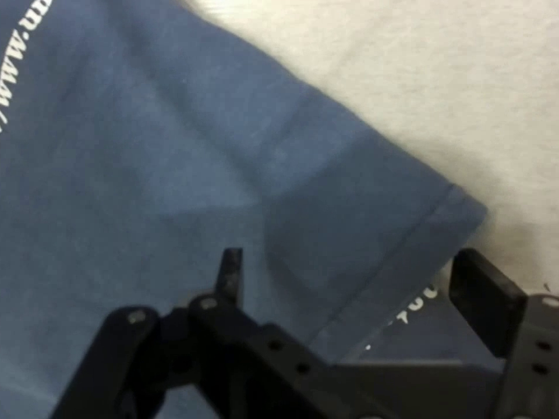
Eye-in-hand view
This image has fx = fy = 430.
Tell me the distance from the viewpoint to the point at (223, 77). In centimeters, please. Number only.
17
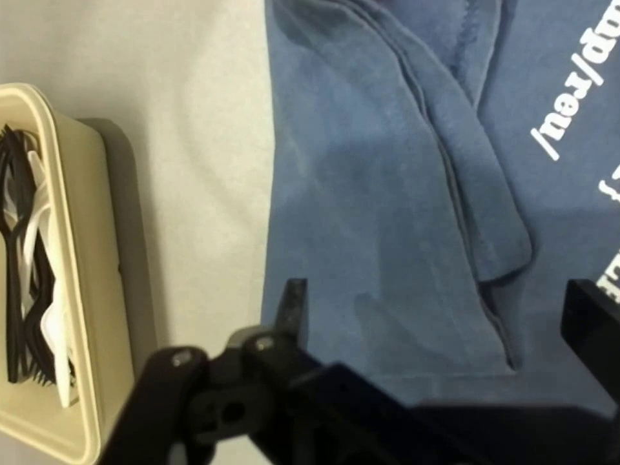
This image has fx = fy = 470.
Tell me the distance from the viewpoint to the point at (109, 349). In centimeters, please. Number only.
31
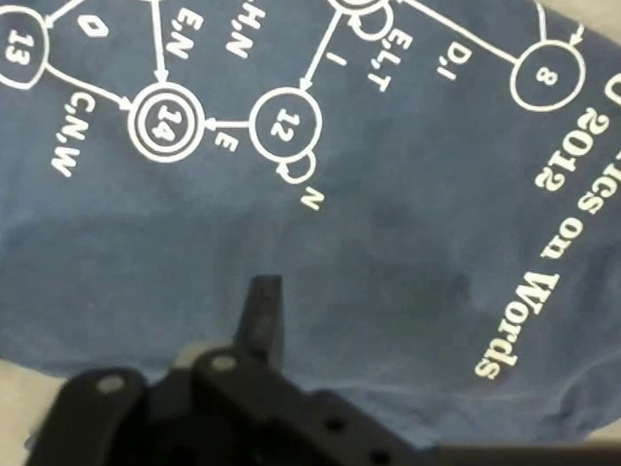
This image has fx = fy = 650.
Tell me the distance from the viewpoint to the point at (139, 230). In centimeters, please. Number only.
25
